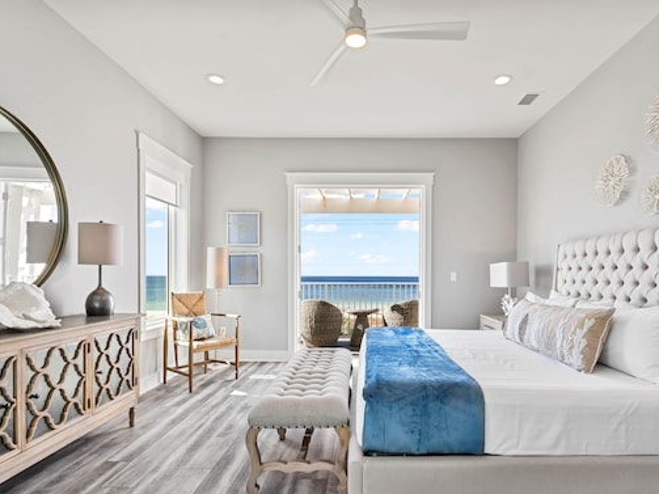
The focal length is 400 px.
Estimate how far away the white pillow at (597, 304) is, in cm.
293.0
